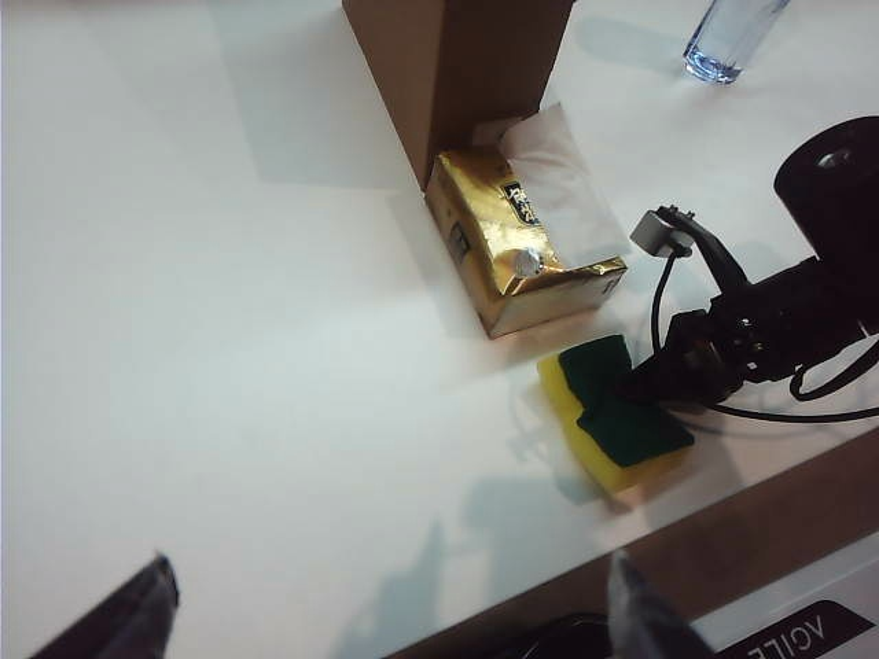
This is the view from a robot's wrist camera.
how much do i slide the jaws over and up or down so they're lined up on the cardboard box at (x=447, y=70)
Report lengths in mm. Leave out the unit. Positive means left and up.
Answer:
[-3, +29]
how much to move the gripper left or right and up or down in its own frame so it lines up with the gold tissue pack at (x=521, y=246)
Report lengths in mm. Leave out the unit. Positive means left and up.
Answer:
[-54, -79]
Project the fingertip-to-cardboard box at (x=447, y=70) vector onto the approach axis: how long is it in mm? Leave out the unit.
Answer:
382
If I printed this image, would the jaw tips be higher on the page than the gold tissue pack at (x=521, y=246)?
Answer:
no
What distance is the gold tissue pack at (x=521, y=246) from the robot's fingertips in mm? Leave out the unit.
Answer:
356
